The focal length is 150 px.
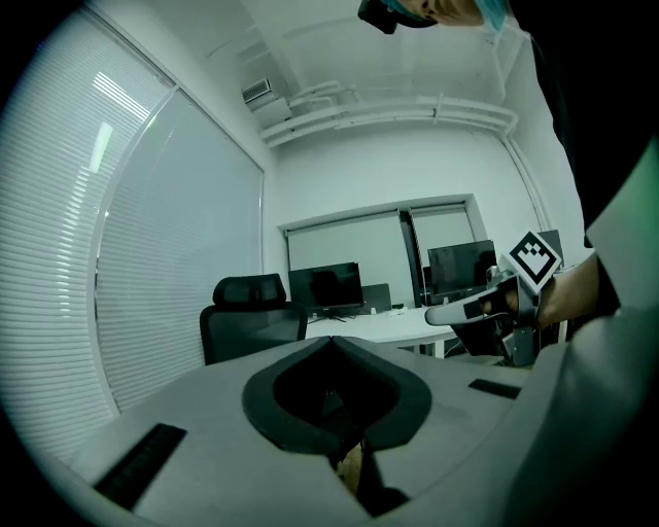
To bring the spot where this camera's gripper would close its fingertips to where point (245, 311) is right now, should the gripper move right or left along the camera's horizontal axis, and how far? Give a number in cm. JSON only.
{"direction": "left", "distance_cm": 42.7}

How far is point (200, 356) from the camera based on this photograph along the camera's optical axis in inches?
24.98

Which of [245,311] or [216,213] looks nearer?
[245,311]

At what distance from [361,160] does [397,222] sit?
2.914ft

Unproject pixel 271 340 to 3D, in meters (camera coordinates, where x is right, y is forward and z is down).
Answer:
(-0.273, 0.652, 0.375)

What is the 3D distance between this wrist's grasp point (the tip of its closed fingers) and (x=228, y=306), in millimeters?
791

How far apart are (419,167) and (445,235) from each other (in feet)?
2.797

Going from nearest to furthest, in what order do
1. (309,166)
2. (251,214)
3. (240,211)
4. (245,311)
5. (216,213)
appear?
(245,311) → (216,213) → (240,211) → (251,214) → (309,166)

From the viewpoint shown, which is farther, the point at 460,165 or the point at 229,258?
the point at 460,165

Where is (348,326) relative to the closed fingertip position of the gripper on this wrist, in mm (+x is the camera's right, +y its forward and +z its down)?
(123, 945, 426)

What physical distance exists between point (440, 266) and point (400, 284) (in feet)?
1.735

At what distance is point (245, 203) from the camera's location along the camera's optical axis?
4.194 ft

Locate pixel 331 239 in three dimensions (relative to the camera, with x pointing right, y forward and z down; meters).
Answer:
(0.010, 1.783, -0.236)

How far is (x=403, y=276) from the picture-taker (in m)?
1.569

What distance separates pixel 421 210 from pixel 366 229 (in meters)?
0.709

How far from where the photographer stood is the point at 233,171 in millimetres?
1123

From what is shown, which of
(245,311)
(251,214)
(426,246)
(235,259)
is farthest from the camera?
(426,246)

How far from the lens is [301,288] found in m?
1.374

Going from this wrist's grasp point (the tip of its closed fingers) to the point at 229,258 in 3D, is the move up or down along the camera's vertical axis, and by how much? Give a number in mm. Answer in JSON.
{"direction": "up", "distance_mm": 59}

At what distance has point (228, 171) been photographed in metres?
1.060

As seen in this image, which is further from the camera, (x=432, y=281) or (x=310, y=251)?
(x=310, y=251)

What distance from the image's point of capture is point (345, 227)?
5.796 feet

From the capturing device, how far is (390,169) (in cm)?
159.8

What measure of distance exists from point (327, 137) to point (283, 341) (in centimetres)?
245.3

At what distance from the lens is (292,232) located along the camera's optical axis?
1910 millimetres

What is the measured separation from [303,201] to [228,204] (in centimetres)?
89.0

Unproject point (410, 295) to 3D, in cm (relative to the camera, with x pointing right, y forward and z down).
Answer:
(85.0, 152.6, 38.6)
